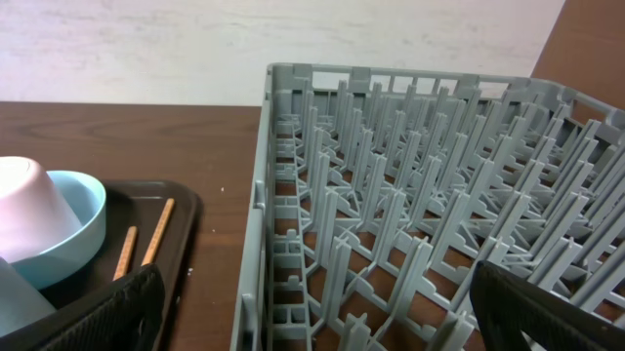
the depth at the bowl seen at (x=46, y=267) in centimeters? Roughly is fine.
24
What left-right shift would put the TCP in line with the bowl seen at (x=46, y=267) in centimeters? Roughly is fine. Count right as positive.
-20
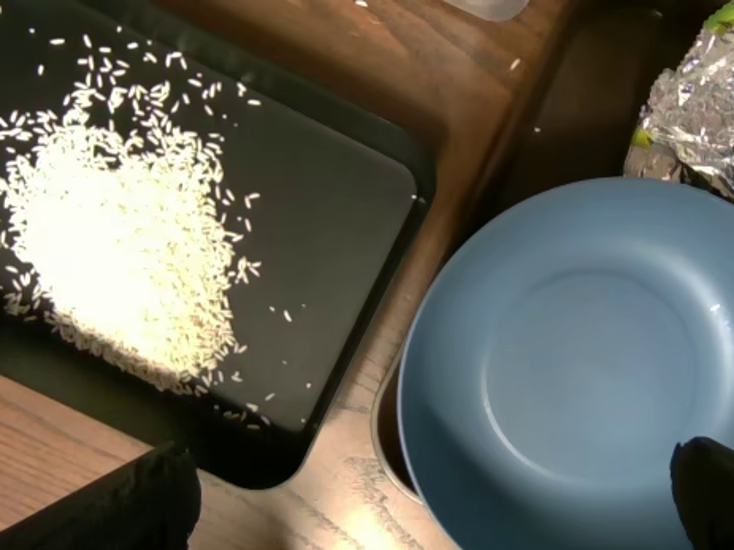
the depth at the dark blue plate seen at (x=623, y=333) in centimeters? Roughly is fine.
28
What left-right shift would put the TCP in line with the dark blue plate seen at (x=623, y=333) in centimeters? Roughly is fine. Count right as positive.
10
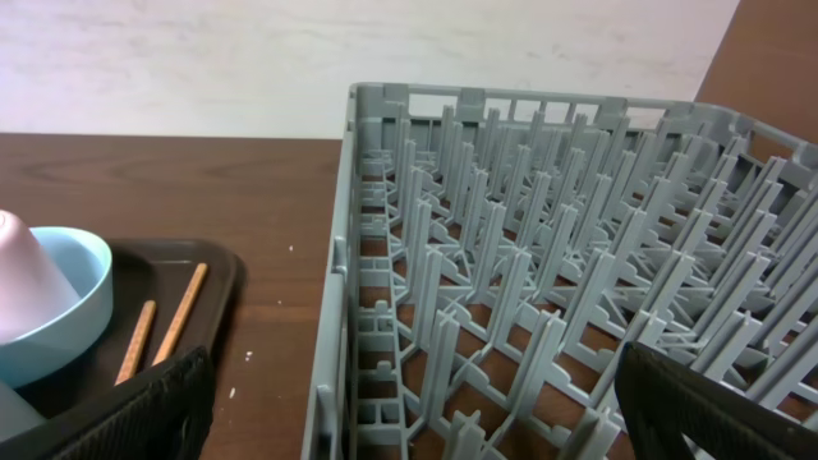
the depth at the bowl seen at (x=46, y=346) in centimeters? Roughly is fine.
24
What left-right shift would put the TCP in line with the bowl seen at (x=46, y=346) in centimeters? Roughly is fine. Count right as positive.
-21
